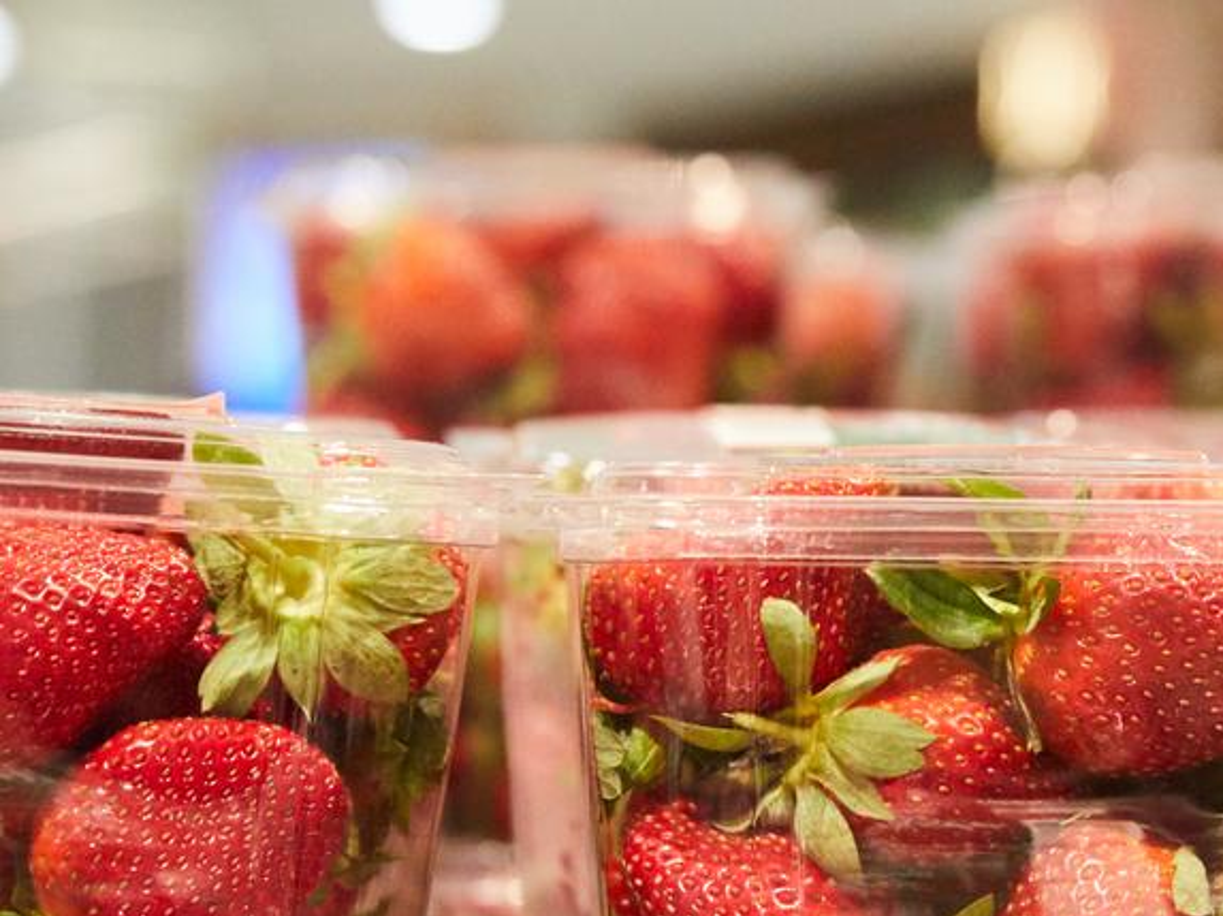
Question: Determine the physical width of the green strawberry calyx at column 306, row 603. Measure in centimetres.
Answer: ~3.6 centimetres

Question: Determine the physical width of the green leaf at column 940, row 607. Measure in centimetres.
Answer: ~0.9 centimetres

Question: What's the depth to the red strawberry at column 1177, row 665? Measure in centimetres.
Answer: ~35.2 centimetres

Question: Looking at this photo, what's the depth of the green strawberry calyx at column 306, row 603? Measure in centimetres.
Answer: ~36.1 centimetres

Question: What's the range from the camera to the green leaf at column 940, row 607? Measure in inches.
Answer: ~14.1 inches

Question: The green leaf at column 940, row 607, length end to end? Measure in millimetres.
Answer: ~20 millimetres

